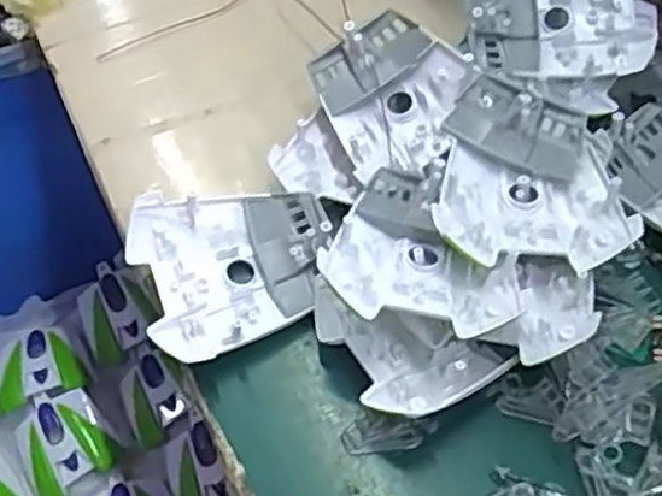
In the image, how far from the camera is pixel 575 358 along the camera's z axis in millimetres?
411

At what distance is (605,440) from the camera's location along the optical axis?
1.289ft

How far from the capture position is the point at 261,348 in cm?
44.3

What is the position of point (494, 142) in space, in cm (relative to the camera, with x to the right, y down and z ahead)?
(9.1, -5.9, 44.5)

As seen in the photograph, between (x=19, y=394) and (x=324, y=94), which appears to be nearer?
(x=324, y=94)

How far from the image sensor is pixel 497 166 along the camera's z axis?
44.8 cm

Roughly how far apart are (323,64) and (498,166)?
132 mm

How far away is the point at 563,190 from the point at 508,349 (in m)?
0.100

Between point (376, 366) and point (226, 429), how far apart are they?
0.083m

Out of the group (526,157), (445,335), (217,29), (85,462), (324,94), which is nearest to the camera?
(445,335)

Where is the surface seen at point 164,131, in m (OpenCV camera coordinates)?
(-0.108, -0.076, 0.522)

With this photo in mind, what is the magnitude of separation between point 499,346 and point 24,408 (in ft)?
1.840

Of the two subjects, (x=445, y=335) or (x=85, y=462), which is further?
(x=85, y=462)

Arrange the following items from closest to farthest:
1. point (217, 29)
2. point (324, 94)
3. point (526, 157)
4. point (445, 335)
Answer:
1. point (445, 335)
2. point (526, 157)
3. point (324, 94)
4. point (217, 29)

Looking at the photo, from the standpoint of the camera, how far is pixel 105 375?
0.832m

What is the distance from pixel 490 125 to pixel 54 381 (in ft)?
1.791

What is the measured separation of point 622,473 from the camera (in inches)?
15.20

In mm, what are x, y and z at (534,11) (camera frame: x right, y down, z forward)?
(132, -153, 517)

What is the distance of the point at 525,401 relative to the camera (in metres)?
0.414

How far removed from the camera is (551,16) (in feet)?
1.698

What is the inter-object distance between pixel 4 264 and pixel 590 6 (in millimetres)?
589

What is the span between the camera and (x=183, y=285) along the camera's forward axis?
0.441m

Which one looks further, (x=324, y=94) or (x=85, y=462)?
(x=85, y=462)
